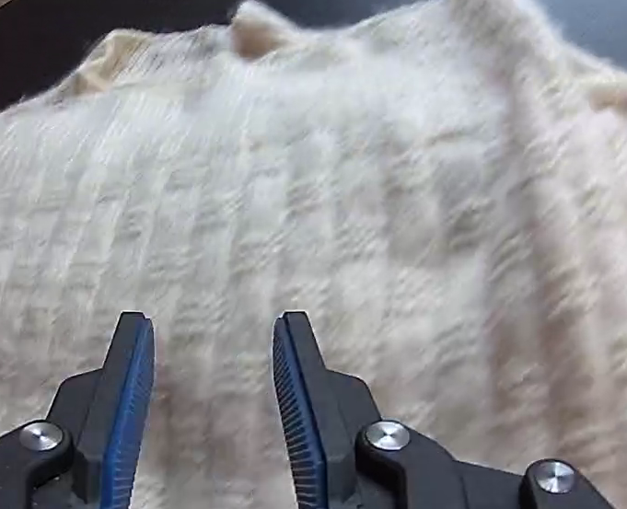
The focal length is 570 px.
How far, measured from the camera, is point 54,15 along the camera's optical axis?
45.7 centimetres

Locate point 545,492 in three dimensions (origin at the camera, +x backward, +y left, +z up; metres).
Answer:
(-0.071, -0.034, -0.034)

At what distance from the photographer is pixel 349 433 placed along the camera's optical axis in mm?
86

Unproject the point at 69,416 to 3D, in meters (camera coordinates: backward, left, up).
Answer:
(-0.082, 0.038, -0.027)

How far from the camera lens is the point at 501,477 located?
81 millimetres

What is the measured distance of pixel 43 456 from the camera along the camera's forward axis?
70 millimetres

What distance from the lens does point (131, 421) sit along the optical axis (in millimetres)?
88

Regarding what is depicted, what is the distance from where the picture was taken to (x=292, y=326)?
4.41 inches

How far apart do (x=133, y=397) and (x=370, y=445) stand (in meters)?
0.04

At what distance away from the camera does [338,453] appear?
0.08 metres

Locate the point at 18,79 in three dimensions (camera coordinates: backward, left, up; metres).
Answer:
(-0.417, 0.248, 0.145)

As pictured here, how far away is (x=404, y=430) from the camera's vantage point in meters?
0.08

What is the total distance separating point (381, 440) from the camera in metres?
0.08
